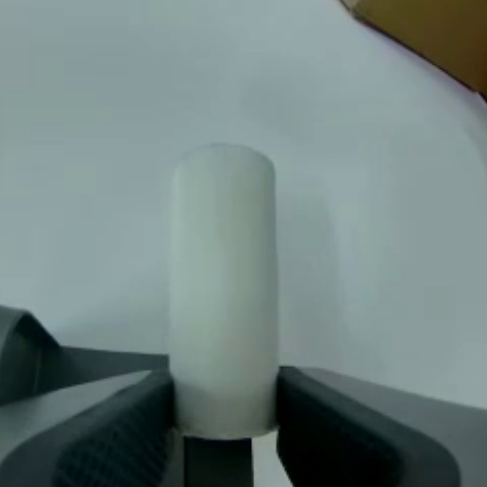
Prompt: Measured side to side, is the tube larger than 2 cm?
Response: yes

